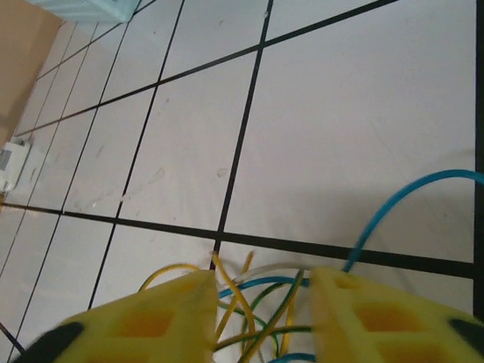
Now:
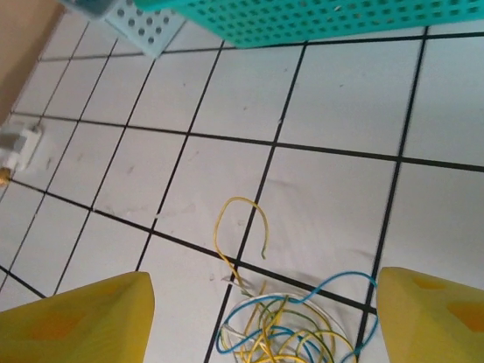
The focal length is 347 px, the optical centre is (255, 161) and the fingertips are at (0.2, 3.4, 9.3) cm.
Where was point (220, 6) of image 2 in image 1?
out of view
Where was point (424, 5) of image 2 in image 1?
out of view
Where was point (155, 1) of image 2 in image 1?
out of view
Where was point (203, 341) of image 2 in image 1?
out of view
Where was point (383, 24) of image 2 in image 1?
out of view
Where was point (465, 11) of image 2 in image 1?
out of view
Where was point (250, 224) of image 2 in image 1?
[235, 170]
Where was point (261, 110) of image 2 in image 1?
[240, 14]
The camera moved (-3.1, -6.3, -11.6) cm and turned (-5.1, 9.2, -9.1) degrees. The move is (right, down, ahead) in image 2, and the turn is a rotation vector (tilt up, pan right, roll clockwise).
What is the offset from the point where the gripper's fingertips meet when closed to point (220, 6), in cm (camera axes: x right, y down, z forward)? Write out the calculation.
Same point in image 1: out of view, so can't triangulate
Estimated depth ≈ 26.9 cm
Right of the camera = (x - centre x) × depth / focal length = (220 - 255) × 26.9 / 347 = -2.7 cm
Down from the camera = (y - centre y) × depth / focal length = (6 - 161) × 26.9 / 347 = -12.0 cm
From the fingertips = (right, down, depth) - fingertips = (-2.7, -12.0, 26.9) - (0.2, 3.4, 9.3) = (-2.9, -15.4, 17.6) cm
Between the fingers? no
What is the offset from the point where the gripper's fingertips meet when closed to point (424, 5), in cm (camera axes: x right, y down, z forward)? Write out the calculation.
Same point in image 1: out of view, so can't triangulate
Estimated depth ≈ 22.9 cm
Right of the camera ≈ 11.3 cm
Down from the camera ≈ -10.4 cm
From the fingertips = (right, down, depth) - fingertips = (11.3, -10.4, 22.9) - (0.2, 3.4, 9.3) = (11.1, -13.8, 13.6) cm
Between the fingers? no
